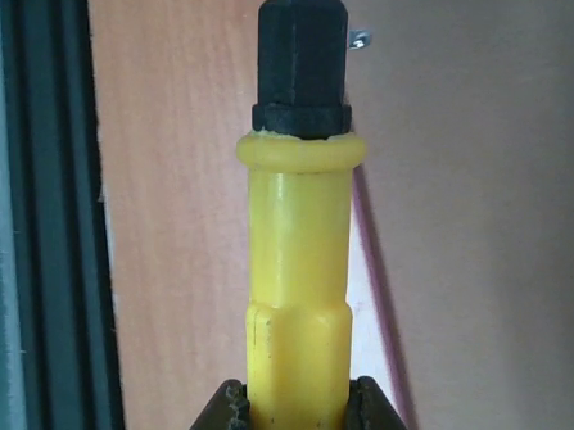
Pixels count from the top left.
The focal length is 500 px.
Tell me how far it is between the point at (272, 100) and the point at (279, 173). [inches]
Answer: 0.4 in.
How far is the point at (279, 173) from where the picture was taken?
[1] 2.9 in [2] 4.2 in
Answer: 1
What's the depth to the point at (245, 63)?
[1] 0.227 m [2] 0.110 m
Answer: 1
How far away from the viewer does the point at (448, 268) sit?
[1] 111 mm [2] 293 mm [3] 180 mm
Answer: 3
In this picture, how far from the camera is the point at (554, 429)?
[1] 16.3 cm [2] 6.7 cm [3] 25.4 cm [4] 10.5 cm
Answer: 1
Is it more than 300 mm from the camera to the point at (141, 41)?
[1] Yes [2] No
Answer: 2
